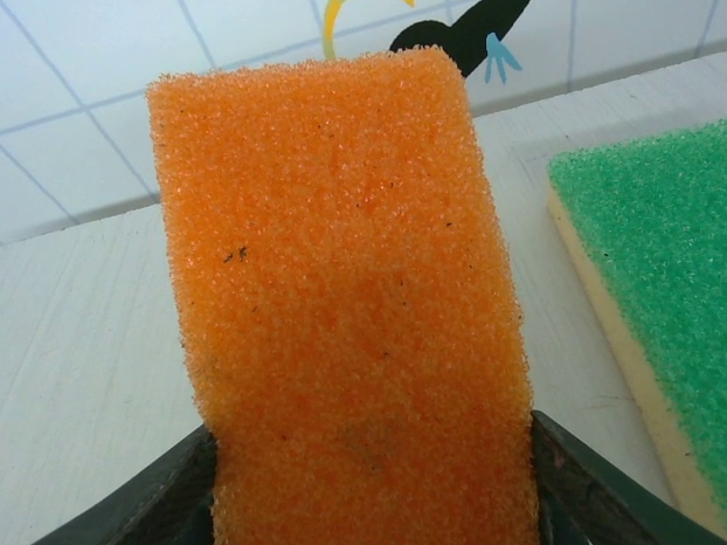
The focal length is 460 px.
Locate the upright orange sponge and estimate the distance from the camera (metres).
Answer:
(353, 305), 0.087 metres

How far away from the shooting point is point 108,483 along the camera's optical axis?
130 millimetres

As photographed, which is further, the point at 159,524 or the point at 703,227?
the point at 703,227

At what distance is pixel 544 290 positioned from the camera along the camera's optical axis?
0.138 metres

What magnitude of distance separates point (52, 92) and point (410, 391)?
0.927 ft

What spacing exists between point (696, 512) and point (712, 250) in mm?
60

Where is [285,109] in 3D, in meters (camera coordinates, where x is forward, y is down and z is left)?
(0.097, -0.035, 0.016)

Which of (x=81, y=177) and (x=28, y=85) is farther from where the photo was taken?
(x=81, y=177)

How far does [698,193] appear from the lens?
0.403 feet

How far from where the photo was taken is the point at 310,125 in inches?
3.77

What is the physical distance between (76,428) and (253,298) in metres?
0.100

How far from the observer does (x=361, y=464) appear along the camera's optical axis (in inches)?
3.24

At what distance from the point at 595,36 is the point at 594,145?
13.3cm

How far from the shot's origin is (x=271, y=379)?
85 mm

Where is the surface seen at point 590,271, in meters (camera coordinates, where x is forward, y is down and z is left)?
(0.127, 0.000, -0.064)

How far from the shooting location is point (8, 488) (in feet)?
0.447

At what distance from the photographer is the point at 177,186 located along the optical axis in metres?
0.093

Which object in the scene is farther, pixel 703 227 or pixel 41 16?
pixel 41 16
